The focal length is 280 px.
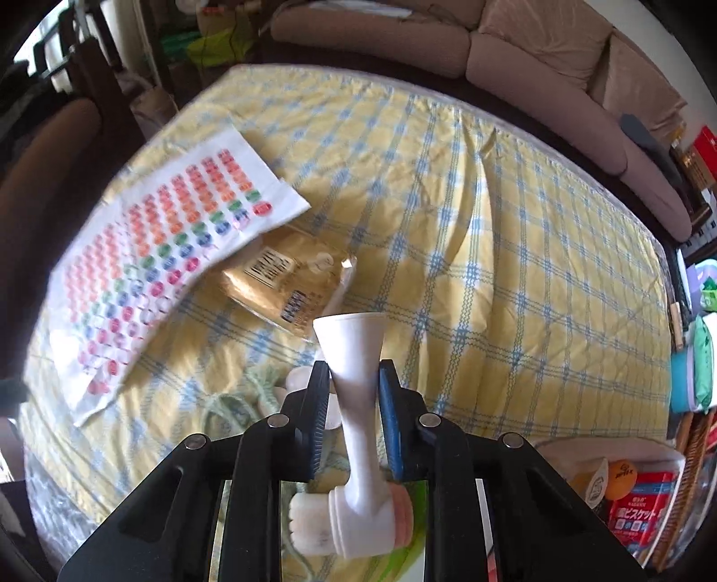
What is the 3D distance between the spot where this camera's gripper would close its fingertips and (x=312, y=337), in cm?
2.7

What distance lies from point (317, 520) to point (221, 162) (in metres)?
0.255

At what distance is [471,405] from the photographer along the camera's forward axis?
14.7 cm

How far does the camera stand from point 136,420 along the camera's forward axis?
12.5 centimetres

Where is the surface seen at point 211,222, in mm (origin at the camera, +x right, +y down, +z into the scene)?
(-100, -53, 173)

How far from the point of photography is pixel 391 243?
0.601 ft

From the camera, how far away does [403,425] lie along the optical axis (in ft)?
0.259

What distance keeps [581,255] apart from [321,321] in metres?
0.269

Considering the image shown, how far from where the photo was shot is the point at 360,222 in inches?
7.37

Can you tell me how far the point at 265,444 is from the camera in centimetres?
6.8

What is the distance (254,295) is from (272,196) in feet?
0.209

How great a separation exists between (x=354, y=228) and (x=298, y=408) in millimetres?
132

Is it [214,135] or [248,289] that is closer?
[248,289]

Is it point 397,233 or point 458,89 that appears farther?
point 458,89

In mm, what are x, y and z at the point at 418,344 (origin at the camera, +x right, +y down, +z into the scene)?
(40, 28, 159)

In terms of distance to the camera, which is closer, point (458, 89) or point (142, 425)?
point (142, 425)

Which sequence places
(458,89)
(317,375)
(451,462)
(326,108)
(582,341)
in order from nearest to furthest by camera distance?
(451,462) < (317,375) < (582,341) < (326,108) < (458,89)

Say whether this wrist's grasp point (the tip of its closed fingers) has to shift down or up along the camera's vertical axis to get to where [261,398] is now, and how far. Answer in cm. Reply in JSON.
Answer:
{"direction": "down", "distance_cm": 2.0}

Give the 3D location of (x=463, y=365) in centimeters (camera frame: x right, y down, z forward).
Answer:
(6.8, 4.2, 15.4)

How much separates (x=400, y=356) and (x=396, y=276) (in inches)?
2.01

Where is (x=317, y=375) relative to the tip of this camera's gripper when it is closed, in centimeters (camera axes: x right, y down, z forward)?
(-1.5, -0.5, -2.2)

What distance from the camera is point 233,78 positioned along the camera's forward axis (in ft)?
0.861

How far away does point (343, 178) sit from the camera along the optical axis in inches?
7.92

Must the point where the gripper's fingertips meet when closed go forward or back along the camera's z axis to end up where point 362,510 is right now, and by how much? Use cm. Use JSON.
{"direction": "back", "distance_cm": 3.6}

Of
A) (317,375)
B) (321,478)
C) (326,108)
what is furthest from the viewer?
(326,108)

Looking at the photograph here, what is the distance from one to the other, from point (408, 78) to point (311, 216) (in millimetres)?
726

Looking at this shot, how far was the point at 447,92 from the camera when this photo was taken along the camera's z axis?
0.596m
